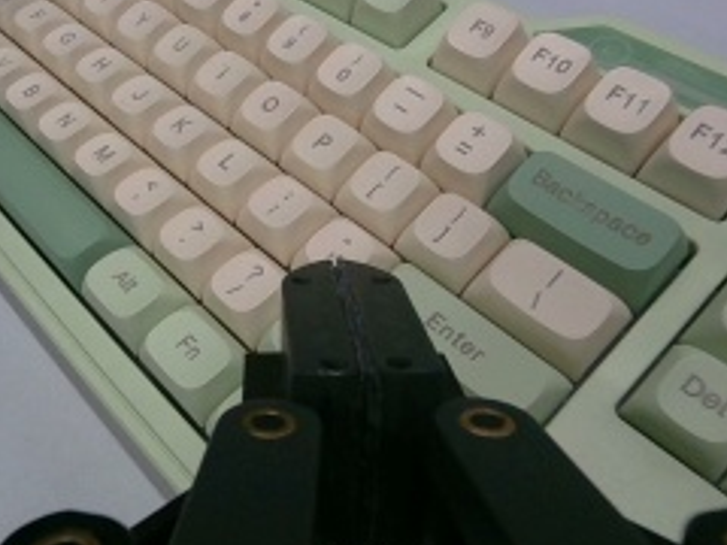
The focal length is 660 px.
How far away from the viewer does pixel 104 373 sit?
137mm

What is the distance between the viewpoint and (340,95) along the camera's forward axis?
0.160 m

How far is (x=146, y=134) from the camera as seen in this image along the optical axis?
165mm

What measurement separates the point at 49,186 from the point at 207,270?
5.3cm

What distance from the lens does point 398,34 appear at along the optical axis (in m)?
0.172

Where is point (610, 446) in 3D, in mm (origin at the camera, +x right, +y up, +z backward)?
(42, -30, -121)

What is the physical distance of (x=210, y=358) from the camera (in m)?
0.130

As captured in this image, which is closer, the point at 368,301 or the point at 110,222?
the point at 368,301

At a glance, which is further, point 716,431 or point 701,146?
point 701,146

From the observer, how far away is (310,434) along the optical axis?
2.51 inches

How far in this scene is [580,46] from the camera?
6.05 inches

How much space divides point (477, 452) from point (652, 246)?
84 millimetres

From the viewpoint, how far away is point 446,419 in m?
0.066

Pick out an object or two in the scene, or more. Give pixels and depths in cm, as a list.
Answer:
- keyboard (274, 104): 16.3 cm

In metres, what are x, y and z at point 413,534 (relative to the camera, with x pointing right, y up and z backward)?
(0.005, -0.030, -0.076)

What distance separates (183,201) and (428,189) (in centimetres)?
5.7

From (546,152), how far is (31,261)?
121 millimetres

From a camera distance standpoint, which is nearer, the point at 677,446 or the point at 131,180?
the point at 677,446
